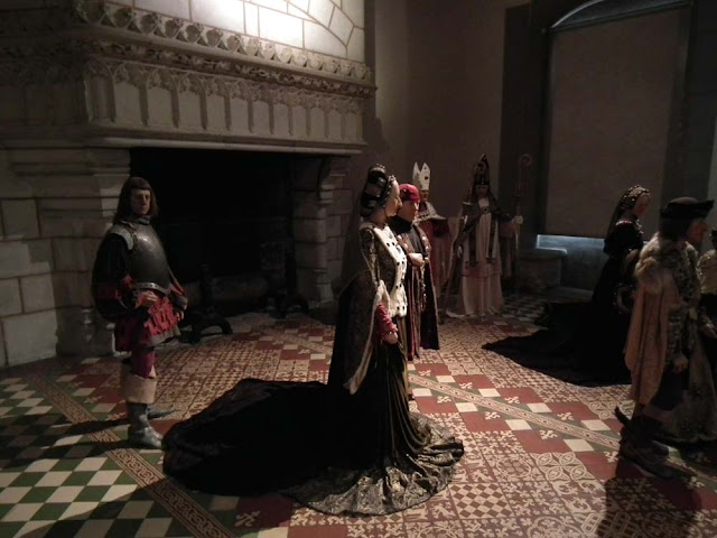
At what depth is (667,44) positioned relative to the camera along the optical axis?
6.54 metres

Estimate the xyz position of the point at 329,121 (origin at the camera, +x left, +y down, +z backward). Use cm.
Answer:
(36, -184, -653)

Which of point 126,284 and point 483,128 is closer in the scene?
point 126,284

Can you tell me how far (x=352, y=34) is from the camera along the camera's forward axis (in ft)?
22.0

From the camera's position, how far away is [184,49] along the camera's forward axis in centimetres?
488

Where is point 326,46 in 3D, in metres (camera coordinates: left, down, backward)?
(0.39, -2.71, -6.36)

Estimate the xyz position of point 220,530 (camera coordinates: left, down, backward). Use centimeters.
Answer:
(70, 132, -263)

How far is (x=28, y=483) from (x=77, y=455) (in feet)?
1.12

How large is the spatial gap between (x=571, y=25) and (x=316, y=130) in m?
4.05

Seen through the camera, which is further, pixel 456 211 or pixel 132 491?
pixel 456 211

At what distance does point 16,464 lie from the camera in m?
3.30

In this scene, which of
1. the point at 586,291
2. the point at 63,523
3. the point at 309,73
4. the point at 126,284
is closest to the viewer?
the point at 63,523

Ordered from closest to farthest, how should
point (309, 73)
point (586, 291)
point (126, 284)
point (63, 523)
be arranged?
point (63, 523) < point (126, 284) < point (309, 73) < point (586, 291)

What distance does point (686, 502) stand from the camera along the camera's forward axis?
283 centimetres

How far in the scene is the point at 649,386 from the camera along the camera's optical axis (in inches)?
119

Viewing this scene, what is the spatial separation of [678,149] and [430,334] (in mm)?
4800

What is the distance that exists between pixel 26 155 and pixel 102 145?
30.2 inches

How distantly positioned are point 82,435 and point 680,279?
399cm

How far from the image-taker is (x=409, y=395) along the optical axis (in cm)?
392

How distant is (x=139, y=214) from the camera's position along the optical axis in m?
3.46

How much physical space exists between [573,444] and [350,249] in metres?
2.00

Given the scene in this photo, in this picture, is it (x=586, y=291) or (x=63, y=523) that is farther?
(x=586, y=291)

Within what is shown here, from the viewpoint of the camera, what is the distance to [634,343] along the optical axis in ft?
10.1
